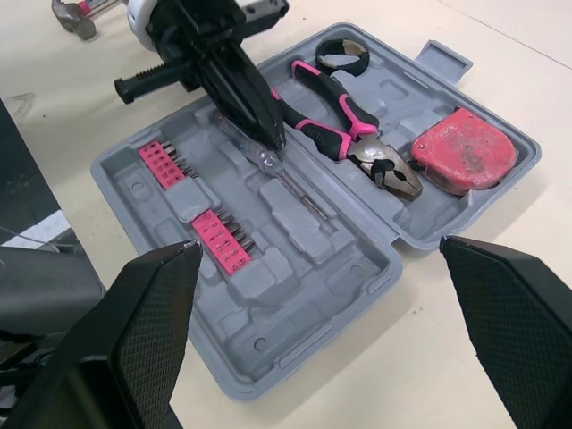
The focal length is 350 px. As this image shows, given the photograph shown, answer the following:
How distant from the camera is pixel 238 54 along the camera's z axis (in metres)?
0.217

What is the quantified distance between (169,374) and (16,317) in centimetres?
35.8

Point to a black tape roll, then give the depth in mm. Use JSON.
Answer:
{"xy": [341, 54], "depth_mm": 305}

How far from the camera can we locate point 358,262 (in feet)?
0.695

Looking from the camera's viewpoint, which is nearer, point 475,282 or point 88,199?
point 475,282

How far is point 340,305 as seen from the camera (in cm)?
20.1

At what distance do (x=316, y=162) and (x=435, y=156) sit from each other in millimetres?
78

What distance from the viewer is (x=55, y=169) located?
0.273 m

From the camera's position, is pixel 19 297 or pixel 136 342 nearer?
pixel 136 342

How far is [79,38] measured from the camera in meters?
0.361

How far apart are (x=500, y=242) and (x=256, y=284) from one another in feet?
0.504

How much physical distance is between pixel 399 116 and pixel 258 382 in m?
0.206

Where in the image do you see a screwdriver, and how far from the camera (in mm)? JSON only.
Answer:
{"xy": [288, 183], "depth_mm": 239}

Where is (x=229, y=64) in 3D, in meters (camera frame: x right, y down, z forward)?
(-0.036, -0.093, 0.217)

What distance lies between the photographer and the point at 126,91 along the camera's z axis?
20.4 cm

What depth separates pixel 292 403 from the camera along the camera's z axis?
183 mm

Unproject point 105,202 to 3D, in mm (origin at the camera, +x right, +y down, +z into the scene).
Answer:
(-132, -10, 255)

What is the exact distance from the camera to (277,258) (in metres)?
0.212

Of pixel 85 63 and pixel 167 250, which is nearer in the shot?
pixel 167 250
